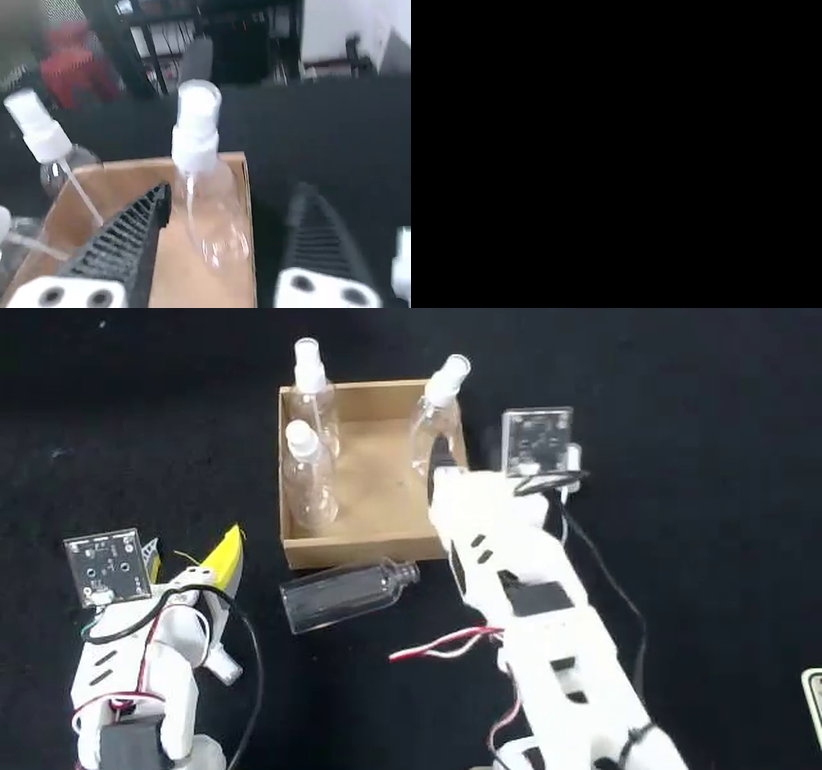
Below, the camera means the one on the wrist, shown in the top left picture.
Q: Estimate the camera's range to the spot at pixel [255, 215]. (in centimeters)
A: 24.4 cm
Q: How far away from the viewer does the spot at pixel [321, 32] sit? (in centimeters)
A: 159.4 cm
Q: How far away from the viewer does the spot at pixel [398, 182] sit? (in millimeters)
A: 232 mm
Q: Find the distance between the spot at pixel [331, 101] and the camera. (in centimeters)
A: 31.8 cm
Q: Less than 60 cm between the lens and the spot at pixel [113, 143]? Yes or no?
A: yes
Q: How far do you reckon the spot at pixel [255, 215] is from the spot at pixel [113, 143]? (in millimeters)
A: 204 mm
